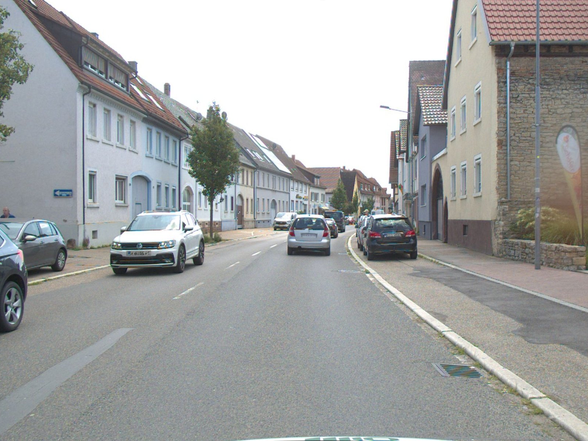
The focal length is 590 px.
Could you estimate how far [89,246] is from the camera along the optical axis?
86.1ft

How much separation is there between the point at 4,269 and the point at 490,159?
16.6 meters

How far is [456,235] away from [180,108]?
122 ft

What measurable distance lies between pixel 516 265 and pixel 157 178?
24889 mm

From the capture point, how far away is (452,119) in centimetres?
2756

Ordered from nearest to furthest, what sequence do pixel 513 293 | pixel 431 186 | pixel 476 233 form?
pixel 513 293 → pixel 476 233 → pixel 431 186

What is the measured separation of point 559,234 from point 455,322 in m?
8.90

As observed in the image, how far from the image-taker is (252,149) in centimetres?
7589

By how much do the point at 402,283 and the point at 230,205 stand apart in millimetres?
45963

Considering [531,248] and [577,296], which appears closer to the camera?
[577,296]

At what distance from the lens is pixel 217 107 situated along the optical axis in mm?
38040

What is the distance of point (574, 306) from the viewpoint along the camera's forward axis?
9.33m

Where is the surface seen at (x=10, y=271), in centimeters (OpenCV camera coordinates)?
(-375, 64, 803)

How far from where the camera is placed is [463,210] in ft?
81.7

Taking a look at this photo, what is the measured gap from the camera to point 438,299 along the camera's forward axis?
35.8 ft

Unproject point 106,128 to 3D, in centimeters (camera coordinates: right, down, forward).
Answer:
(-898, -418, 2883)

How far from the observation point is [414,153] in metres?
42.2

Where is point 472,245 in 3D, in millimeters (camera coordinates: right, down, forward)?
(7123, 961, 23491)

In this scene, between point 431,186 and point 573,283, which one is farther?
point 431,186

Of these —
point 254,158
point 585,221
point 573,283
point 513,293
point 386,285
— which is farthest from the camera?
point 254,158

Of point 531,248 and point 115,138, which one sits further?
point 115,138

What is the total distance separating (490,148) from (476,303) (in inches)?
447

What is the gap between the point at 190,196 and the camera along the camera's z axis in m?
45.0
